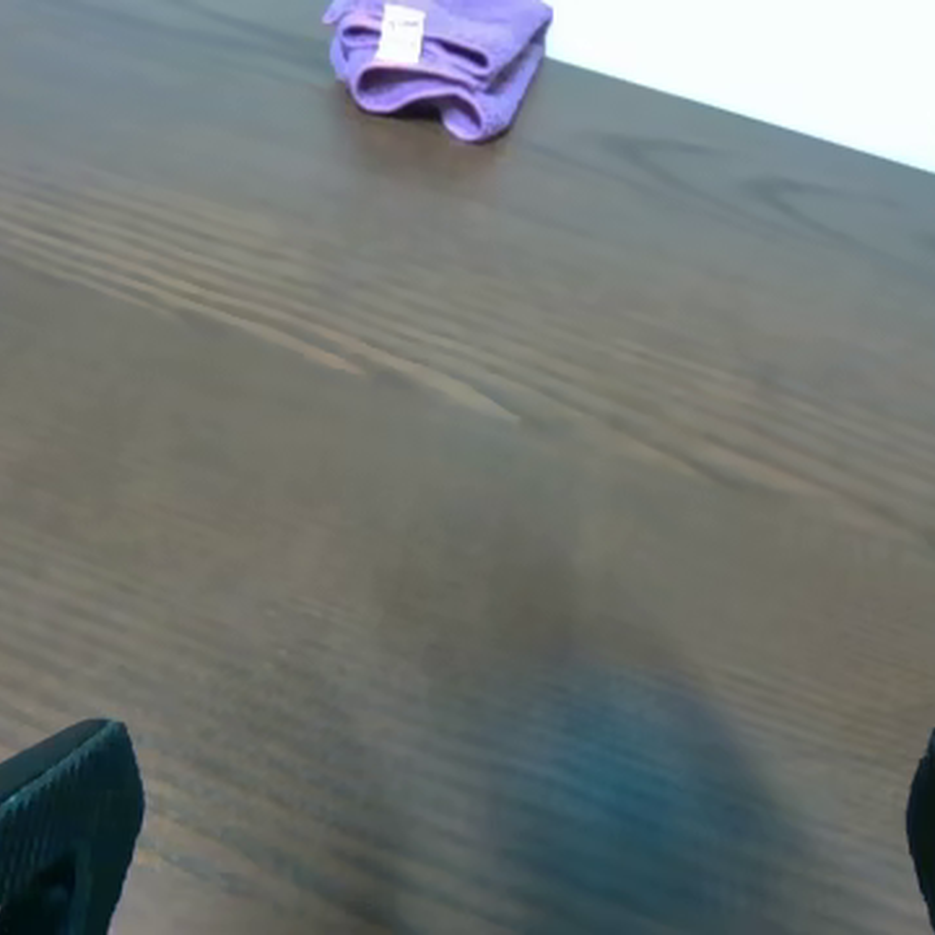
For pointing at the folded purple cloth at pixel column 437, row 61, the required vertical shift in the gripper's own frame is up.
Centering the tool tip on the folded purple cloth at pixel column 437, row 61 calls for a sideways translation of 41 millimetres left.
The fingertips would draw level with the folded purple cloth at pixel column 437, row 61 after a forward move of 405 millimetres.
